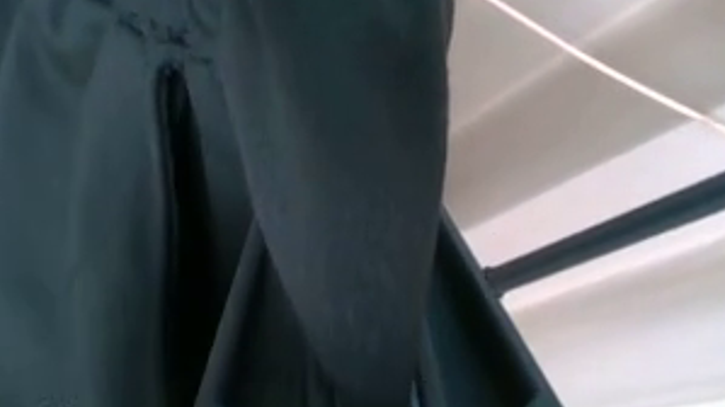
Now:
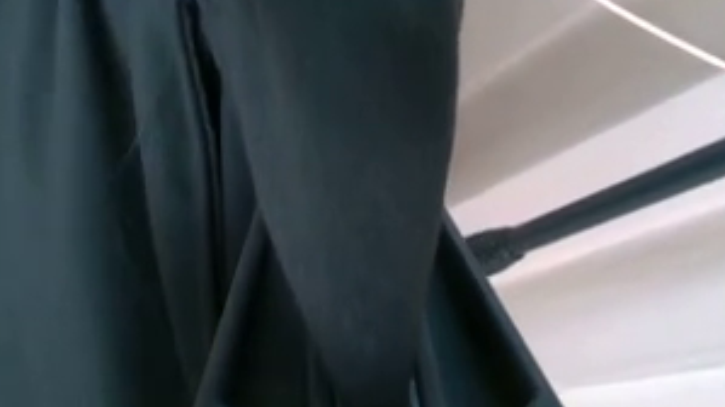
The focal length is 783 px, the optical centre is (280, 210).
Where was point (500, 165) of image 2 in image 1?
[482, 205]
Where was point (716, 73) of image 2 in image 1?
[684, 121]
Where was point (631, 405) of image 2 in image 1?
out of view
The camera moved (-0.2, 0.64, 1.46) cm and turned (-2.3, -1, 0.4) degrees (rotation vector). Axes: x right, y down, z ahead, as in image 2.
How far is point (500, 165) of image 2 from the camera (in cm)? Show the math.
Match in image 1: (482, 205)
Lens distortion: small
Corrected for the turn = (482, 205) rotated by (2.3, 1, -0.4) degrees = (497, 172)
Disparity in y = 172 − 165 = 7 px, too small to triangulate
Depth by eye ≈ 81.9 cm
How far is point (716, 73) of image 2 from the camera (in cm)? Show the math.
Match in image 1: (684, 121)
Lens distortion: too large to triangulate
Depth by eye ≈ 61.7 cm
